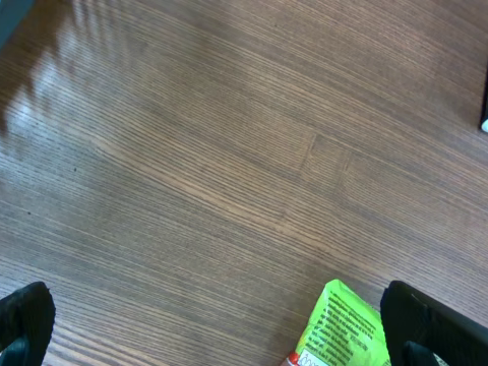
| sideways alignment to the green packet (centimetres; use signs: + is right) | +10 |
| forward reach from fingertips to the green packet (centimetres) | 10 |
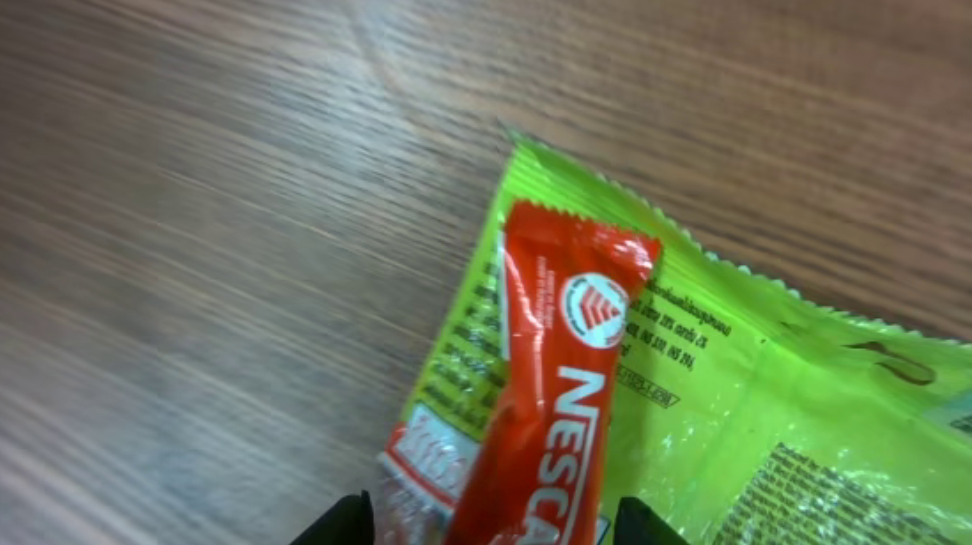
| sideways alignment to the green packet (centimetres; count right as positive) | +7 |
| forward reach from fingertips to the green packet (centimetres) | 2 |
